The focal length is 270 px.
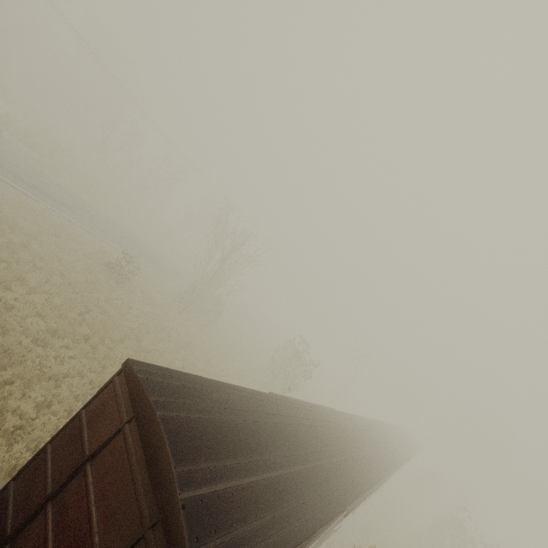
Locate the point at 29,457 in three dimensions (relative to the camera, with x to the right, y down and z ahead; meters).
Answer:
(-6.54, 4.91, 7.33)

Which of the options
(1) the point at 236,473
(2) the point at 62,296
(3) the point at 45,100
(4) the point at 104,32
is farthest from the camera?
(3) the point at 45,100

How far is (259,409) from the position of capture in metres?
7.02

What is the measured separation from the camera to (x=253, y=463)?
4922 millimetres

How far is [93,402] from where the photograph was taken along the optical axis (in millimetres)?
4867

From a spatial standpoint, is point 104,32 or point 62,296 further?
point 104,32

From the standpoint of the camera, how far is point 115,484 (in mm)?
3885

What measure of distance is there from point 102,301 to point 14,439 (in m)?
8.78

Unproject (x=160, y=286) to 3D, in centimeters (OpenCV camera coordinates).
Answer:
(-1041, 114, 2514)

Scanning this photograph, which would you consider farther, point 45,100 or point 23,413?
point 45,100

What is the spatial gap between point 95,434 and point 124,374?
986 millimetres

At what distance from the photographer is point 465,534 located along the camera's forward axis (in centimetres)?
2041

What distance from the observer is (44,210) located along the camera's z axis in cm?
1827

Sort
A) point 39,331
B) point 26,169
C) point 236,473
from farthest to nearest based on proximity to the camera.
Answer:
1. point 26,169
2. point 39,331
3. point 236,473

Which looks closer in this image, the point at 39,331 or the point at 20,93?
the point at 39,331

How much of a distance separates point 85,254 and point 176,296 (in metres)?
8.34

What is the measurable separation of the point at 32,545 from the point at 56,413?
20.3 ft

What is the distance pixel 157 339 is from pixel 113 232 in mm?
14015
